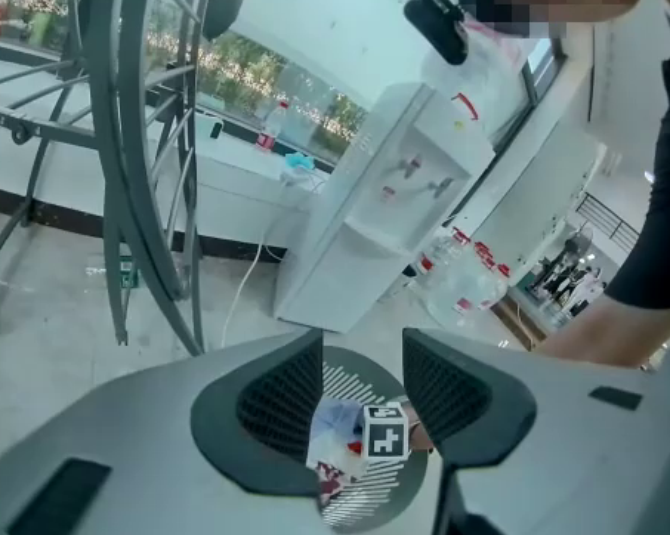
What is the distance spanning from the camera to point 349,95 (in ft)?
2.816

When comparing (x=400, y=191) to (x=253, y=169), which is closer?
(x=400, y=191)

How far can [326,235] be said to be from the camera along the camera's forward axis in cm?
59.8

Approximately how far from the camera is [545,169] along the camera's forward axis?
1214 millimetres

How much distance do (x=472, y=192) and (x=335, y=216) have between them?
1.781 m

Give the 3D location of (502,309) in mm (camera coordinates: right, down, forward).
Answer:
(1779, 531, 2048)

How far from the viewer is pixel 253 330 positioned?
74.1cm

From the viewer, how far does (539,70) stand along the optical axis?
938 millimetres

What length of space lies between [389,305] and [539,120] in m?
2.044

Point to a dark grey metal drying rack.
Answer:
(148,71)

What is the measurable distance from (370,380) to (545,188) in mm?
1937

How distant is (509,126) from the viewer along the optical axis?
4.331 feet

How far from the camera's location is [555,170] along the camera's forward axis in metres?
1.148

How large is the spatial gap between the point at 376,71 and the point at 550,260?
14.684 feet

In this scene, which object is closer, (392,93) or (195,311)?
(392,93)

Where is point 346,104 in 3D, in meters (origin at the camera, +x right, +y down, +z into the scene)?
(0.041, -0.786, 0.890)

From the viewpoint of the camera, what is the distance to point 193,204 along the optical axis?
597mm

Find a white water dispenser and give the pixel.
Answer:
(385,204)

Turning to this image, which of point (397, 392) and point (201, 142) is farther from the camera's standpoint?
point (201, 142)
